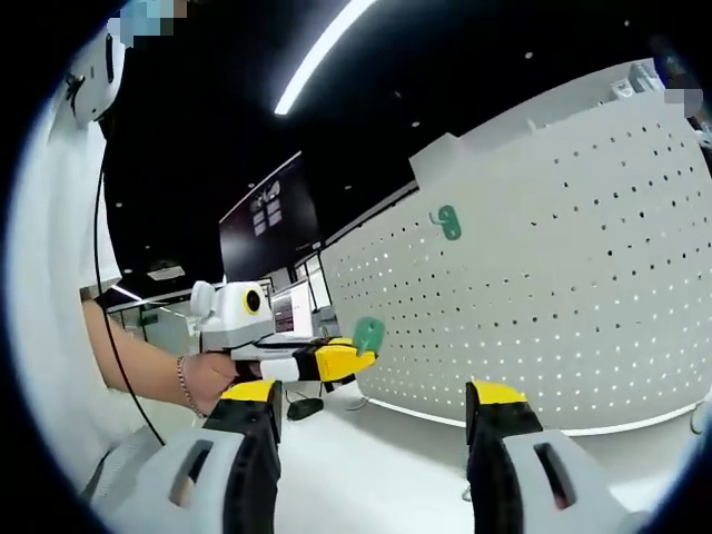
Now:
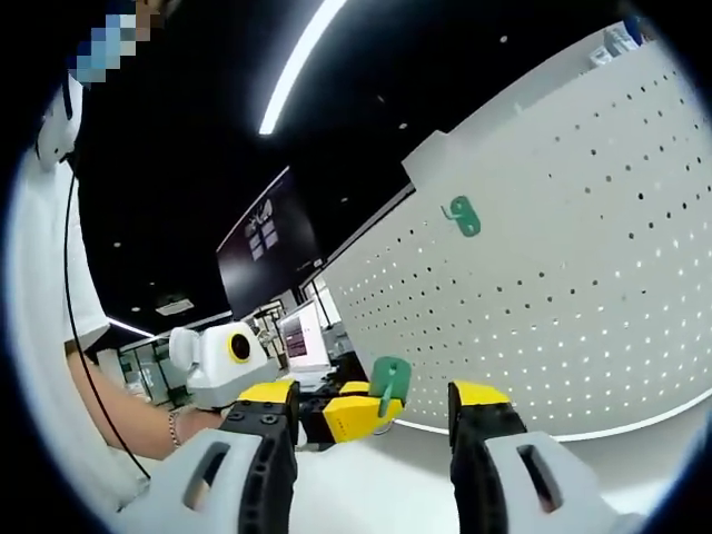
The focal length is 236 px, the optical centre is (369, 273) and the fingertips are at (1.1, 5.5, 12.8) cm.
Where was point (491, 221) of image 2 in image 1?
[473, 229]
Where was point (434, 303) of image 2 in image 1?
[416, 292]
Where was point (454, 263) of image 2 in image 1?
[438, 260]
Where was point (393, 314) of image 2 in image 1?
[379, 298]
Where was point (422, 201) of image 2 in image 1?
[414, 205]
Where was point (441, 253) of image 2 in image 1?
[427, 250]
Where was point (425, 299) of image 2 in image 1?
[409, 288]
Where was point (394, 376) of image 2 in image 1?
[372, 333]
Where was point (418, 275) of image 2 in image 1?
[405, 267]
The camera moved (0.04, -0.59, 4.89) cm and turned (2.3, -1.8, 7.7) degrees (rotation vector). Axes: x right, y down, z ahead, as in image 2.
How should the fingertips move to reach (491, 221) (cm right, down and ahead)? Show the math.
Match in image 1: (473, 229)
Lens distortion: too large to triangulate
Depth ≈ 21.1 cm
Right of the camera ≈ 12.3 cm
Down from the camera ≈ -5.2 cm
From the fingertips = (right, down, depth) − fingertips = (12.3, -5.2, 21.1) − (1.1, 5.5, 12.8) = (11.2, -10.7, 8.3) cm
Between the fingers? no
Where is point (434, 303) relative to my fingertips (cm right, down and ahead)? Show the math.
Match in image 1: (416, 292)
Lens distortion: small
With the camera's turn undone = (416, 292) rotated by (-2.3, 1.8, -7.7) degrees = (427, 295)
Shift in y = 295 − 303 = -8 px, too small to triangulate
Depth ≈ 29.4 cm
Right of the camera ≈ 8.4 cm
Down from the camera ≈ 3.9 cm
From the fingertips = (right, down, depth) − fingertips = (8.4, 3.9, 29.4) − (1.1, 5.5, 12.8) = (7.3, -1.6, 16.6) cm
Between the fingers? no
